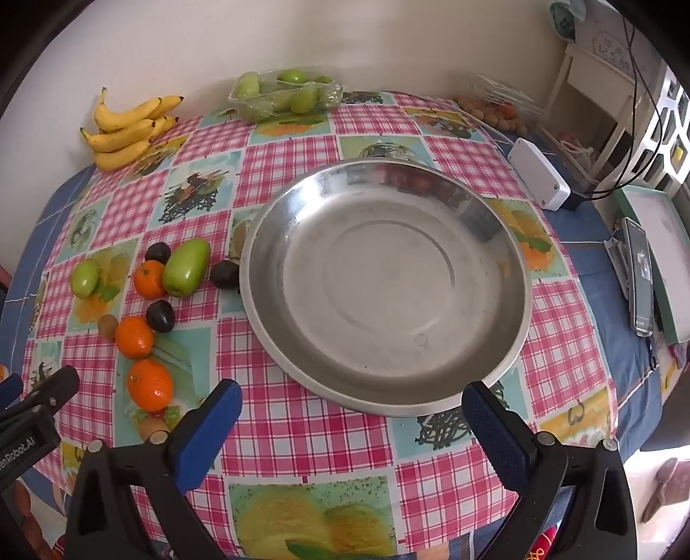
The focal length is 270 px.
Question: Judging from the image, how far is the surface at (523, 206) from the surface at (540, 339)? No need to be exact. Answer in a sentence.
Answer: The straight-line distance between the surface at (523, 206) and the surface at (540, 339) is 0.18 meters.

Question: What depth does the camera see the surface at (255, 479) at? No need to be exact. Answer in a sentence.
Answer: The surface at (255, 479) has a depth from the camera of 0.15 meters.

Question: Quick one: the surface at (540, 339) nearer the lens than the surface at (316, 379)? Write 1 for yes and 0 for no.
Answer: 0

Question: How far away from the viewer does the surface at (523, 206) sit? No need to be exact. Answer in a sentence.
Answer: From where the picture was taken, the surface at (523, 206) is about 0.26 meters away.

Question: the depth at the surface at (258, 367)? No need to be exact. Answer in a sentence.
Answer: The camera sees the surface at (258, 367) at a depth of 0.18 meters.

